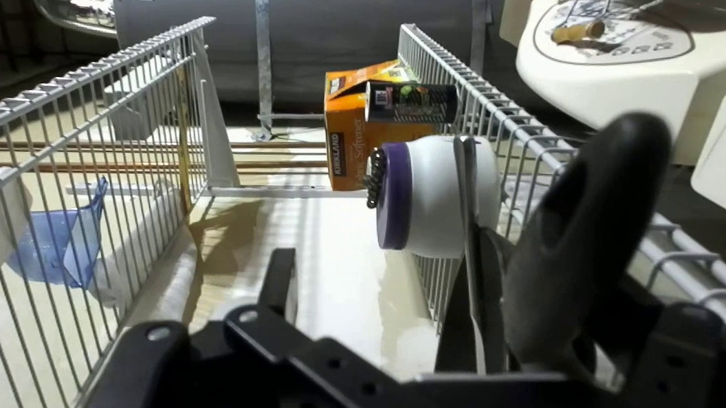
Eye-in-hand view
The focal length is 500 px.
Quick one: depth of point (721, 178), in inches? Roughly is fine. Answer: Close to 19 inches.
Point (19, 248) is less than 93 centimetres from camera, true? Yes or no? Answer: yes
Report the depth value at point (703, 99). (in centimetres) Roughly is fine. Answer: 52 centimetres from the camera.
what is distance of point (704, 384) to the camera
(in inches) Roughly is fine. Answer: Point (704, 384) sits about 3 inches away.
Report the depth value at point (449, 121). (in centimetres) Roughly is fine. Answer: 50 centimetres.
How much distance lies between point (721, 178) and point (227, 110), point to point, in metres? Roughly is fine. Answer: approx 1.15 metres
